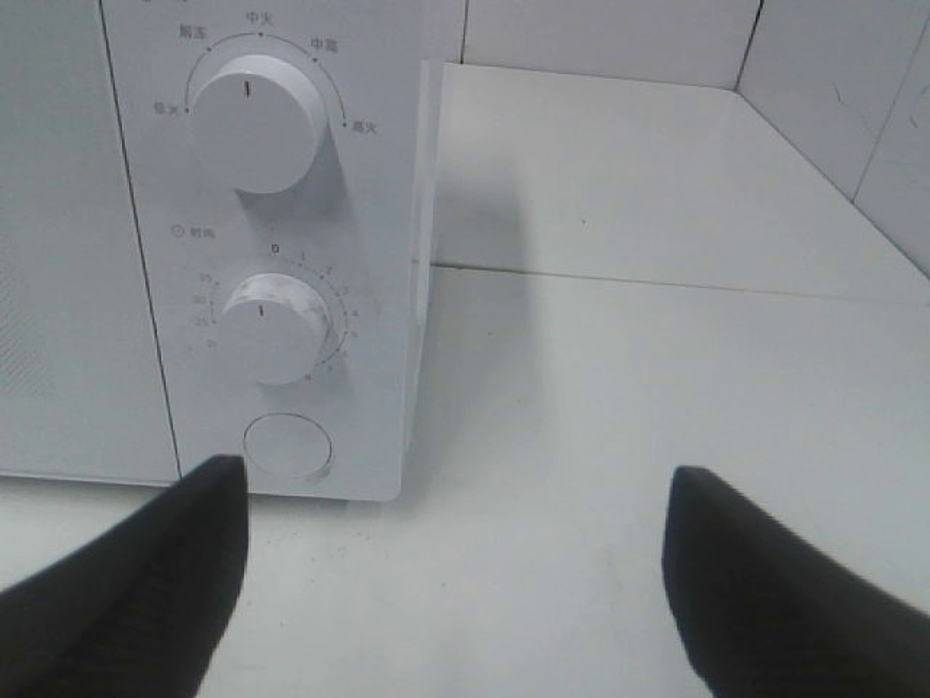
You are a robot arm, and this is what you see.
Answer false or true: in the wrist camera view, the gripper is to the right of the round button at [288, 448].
True
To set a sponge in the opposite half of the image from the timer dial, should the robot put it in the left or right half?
Right
